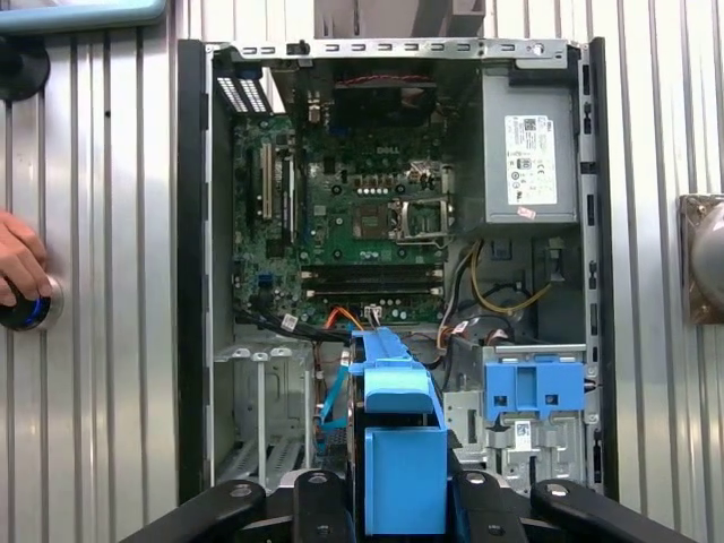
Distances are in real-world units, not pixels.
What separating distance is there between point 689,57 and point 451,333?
1.539 ft

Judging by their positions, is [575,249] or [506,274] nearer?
[575,249]

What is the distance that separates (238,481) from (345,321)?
1.245 feet

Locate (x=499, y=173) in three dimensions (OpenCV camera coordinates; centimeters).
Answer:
(12.1, -8.9, 38.5)

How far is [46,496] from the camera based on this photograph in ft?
1.74

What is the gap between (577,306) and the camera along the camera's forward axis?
39.3 centimetres

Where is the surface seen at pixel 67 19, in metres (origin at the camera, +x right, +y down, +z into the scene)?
(-0.340, -0.299, 0.517)

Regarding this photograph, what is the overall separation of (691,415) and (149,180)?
0.72 metres

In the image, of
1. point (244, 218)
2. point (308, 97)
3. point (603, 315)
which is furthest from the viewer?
point (244, 218)

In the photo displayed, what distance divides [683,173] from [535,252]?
22.0 cm

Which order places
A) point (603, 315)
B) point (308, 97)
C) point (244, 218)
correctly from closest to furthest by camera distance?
1. point (603, 315)
2. point (308, 97)
3. point (244, 218)

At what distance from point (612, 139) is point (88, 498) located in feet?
2.53

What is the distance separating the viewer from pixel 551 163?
38.6cm

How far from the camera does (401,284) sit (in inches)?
20.13

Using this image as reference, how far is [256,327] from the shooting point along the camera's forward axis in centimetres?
52.7

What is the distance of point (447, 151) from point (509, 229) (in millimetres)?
152

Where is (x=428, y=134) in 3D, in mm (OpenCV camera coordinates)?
(81, -169, 530)

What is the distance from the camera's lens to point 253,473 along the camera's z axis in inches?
16.43

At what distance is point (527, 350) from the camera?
0.37 metres

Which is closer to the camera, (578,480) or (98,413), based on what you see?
(578,480)

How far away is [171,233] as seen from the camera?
54.0 cm

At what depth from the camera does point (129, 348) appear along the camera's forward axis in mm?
534

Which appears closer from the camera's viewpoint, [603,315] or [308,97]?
[603,315]
